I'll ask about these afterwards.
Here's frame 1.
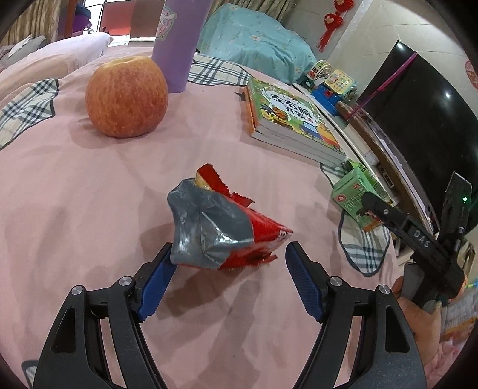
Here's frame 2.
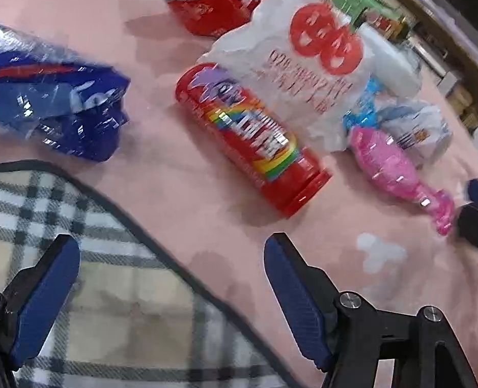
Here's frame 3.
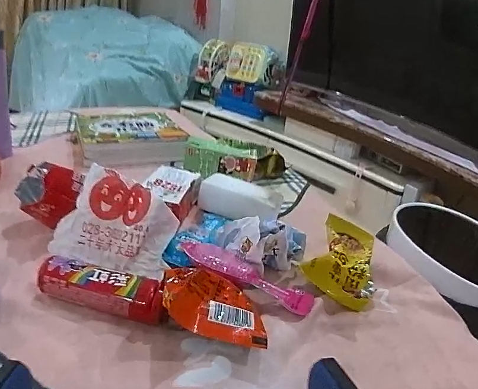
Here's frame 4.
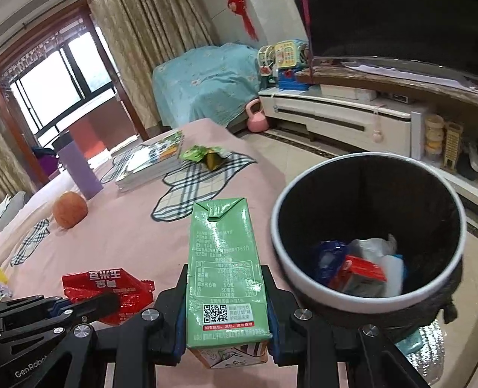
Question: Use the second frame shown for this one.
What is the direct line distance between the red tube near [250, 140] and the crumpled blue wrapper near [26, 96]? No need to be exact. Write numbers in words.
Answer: Four inches.

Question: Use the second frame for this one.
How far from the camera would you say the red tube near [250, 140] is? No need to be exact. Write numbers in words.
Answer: Six inches.

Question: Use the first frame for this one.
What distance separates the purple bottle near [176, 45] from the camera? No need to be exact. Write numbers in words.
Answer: Seven inches.

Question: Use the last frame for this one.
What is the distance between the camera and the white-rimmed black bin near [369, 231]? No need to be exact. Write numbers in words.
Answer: Twelve inches.

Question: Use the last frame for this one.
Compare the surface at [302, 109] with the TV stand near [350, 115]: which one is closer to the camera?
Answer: The TV stand near [350, 115].

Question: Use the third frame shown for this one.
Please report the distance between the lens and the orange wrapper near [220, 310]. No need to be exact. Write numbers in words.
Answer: Eight inches.

